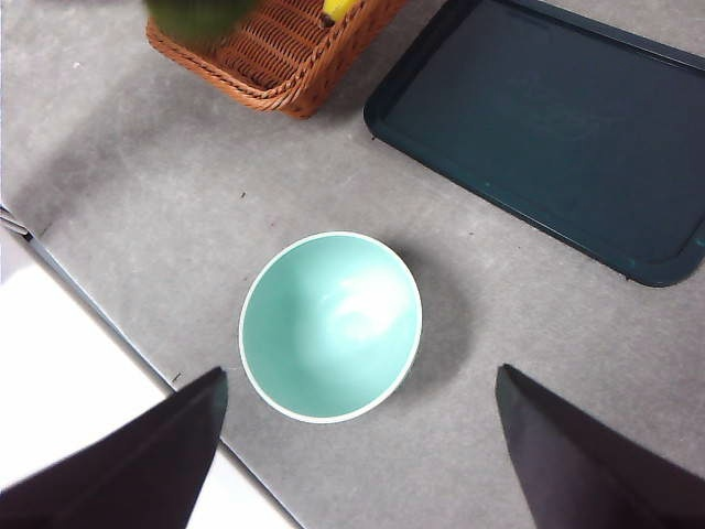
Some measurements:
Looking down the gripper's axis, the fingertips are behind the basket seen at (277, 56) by 39 cm.
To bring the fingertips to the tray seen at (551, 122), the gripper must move 14 cm to the right, 4 cm up and 28 cm forward.
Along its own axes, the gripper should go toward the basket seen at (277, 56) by 8 cm to the left and 8 cm up.
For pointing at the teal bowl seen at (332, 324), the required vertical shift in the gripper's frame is down.
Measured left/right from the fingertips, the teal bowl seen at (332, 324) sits 2 cm to the left.
